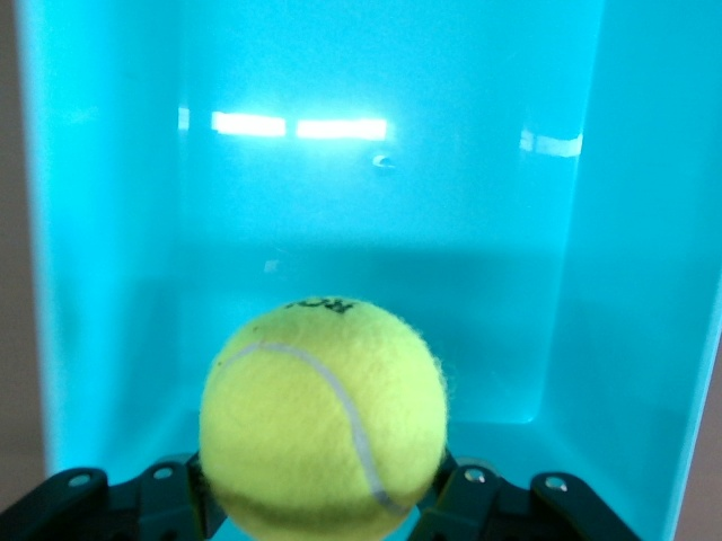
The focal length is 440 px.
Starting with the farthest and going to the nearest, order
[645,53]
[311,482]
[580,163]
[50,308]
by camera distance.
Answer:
[580,163], [645,53], [50,308], [311,482]

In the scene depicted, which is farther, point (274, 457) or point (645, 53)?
point (645, 53)

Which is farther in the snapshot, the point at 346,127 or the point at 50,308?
the point at 346,127

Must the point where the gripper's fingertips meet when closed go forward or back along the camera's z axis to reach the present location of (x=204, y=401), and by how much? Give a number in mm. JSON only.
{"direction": "back", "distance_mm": 50}

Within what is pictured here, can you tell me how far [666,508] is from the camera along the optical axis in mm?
175

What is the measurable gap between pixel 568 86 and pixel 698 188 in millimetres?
99

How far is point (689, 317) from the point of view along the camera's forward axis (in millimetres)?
168

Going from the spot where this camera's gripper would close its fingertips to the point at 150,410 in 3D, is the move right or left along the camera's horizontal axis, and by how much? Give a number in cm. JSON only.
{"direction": "left", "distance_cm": 9.7}

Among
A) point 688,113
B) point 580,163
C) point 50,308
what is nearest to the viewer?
point 50,308

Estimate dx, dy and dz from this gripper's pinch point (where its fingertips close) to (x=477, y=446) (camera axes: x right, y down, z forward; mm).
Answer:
(77, 41, 88)

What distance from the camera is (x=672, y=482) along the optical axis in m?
0.172

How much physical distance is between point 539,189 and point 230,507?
0.219m

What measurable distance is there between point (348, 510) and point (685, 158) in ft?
0.604

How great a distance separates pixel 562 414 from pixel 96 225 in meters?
0.251

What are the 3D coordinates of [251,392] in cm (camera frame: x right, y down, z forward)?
(-2.7, 2.9, 10.6)

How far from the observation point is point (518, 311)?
0.850ft

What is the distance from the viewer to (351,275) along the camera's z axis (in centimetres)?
24.8

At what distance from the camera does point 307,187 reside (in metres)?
0.237

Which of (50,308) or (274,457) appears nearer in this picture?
(274,457)

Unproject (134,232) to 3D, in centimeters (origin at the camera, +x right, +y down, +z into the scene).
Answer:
(-10.1, -1.7, 19.2)

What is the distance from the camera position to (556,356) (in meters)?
0.257

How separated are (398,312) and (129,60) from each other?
17.8 cm

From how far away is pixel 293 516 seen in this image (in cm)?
10.3

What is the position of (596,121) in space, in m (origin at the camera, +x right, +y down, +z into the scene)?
(0.125, -0.081, 0.232)

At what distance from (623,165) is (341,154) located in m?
0.141

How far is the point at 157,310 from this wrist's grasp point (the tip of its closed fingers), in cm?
11.4

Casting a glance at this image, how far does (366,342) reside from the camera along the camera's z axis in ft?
0.367
